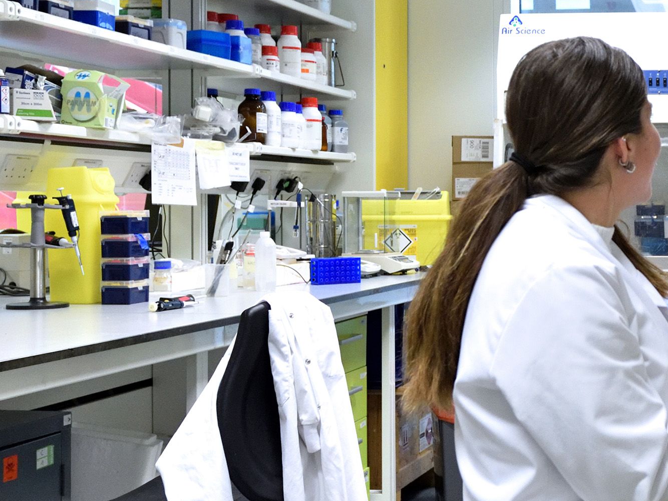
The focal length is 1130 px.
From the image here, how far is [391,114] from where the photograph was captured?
557 centimetres

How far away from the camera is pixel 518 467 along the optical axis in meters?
1.23

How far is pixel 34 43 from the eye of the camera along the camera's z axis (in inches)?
145

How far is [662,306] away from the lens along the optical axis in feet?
4.54

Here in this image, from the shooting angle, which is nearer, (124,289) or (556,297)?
(556,297)

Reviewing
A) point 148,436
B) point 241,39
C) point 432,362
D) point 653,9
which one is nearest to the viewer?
point 432,362

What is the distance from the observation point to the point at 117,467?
2879 mm

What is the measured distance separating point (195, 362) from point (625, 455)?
6.23 ft

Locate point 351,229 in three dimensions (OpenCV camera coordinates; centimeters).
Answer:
(8, -9, 492)

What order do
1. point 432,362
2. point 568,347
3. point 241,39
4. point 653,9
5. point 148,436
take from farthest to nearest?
1. point 653,9
2. point 241,39
3. point 148,436
4. point 432,362
5. point 568,347

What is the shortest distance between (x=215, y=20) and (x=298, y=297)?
2428mm

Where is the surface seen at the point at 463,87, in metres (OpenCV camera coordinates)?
(0.66, -0.83, 5.73)

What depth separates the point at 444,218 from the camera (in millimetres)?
4717

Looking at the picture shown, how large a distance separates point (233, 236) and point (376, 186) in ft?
5.73

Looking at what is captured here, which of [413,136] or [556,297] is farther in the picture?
[413,136]

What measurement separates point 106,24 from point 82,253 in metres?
0.78

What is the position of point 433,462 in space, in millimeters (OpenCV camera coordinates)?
(408, 873, 4635)

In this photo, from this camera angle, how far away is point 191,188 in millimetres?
3503

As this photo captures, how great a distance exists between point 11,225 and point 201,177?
58 cm

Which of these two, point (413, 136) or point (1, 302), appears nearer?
point (1, 302)

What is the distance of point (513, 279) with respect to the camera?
47.9 inches

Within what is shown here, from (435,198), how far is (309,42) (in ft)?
2.96

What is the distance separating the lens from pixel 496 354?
1.21 m
